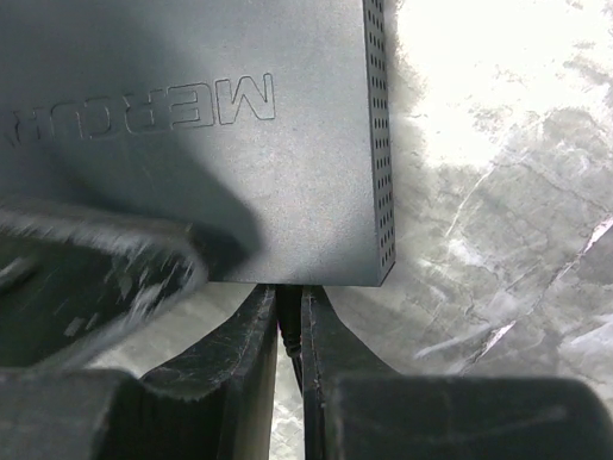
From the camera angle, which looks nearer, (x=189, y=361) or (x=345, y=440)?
(x=345, y=440)

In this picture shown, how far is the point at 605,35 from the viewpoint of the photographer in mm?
112

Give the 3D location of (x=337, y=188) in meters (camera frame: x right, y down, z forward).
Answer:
(0.008, -0.010, 0.116)

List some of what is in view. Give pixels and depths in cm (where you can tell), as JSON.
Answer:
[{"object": "black plug", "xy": [294, 316]}, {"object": "matte-black switch box", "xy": [155, 117], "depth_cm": 12.2}]

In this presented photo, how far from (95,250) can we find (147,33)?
5.7 cm

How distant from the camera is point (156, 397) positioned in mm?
38

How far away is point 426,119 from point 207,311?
9.9cm

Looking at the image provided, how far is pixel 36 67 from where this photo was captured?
0.130 metres

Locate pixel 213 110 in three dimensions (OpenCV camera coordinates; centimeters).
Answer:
(-2.3, -3.0, 11.8)

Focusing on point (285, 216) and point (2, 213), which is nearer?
point (2, 213)

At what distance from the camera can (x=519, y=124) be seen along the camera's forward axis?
12.2 centimetres

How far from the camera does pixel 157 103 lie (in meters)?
0.121

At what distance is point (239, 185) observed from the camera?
12.1cm

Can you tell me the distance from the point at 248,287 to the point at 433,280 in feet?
0.202

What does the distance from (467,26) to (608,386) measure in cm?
10.5

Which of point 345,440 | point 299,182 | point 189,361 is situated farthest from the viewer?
point 299,182

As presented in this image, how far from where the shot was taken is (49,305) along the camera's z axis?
0.100 meters

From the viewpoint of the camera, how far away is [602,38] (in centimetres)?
11.2
